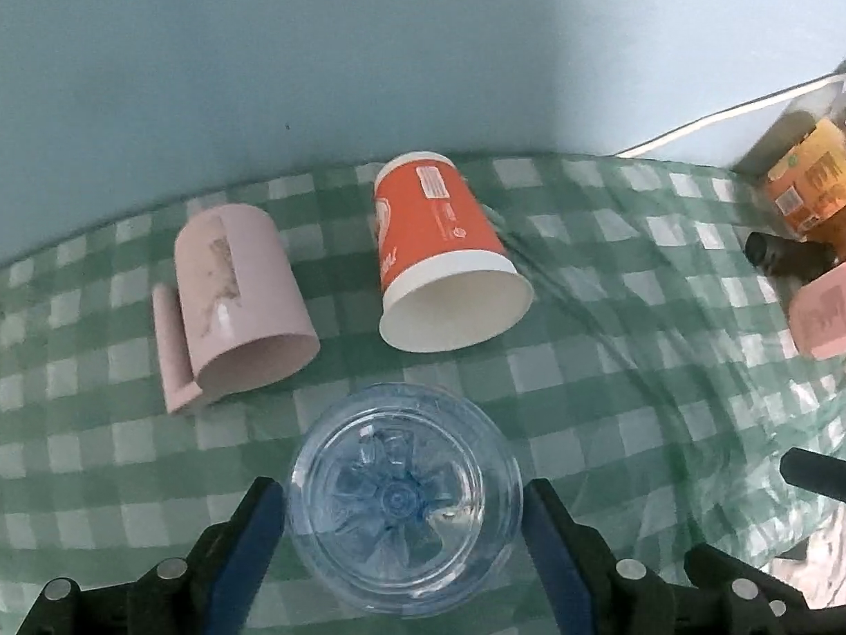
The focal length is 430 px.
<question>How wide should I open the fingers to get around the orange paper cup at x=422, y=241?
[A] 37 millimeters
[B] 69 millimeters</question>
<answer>[B]</answer>
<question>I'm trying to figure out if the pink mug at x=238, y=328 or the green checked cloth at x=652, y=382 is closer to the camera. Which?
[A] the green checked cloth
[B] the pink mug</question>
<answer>[B]</answer>
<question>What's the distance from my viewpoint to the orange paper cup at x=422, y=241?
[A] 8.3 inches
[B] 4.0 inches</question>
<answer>[A]</answer>
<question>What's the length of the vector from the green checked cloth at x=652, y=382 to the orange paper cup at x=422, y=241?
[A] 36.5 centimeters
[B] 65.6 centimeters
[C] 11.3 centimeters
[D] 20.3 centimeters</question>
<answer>[D]</answer>
